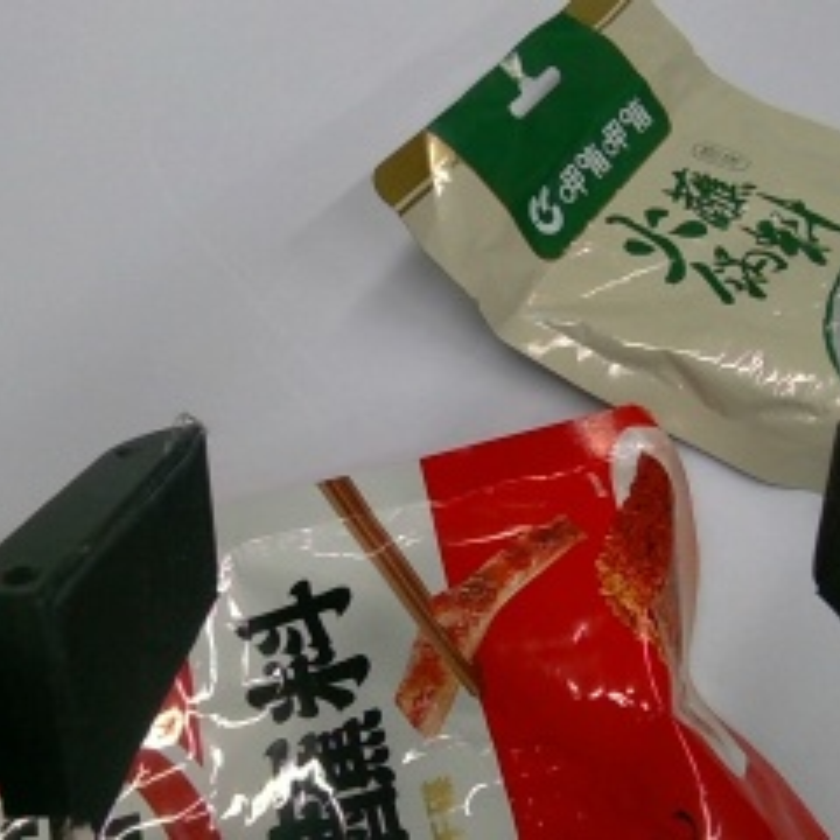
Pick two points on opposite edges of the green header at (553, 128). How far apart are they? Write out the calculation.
Actual size ≈ 4.6 cm
Opposite edges: (497, 72), (613, 188)
Size in the image = √((613 − 497)² + (188 − 72)²) = 164 px
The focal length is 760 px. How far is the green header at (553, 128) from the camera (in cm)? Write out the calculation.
Depth = focal length × actual size / size in the image = 760 × 4.6 / 164 = 21.3 cm
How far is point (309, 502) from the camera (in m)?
0.170
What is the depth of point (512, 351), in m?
0.201
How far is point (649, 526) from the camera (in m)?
0.157
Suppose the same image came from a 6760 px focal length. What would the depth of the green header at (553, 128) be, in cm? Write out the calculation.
Depth = focal length × actual size / size in the image = 6760 × 4.6 / 164 = 189.6 cm
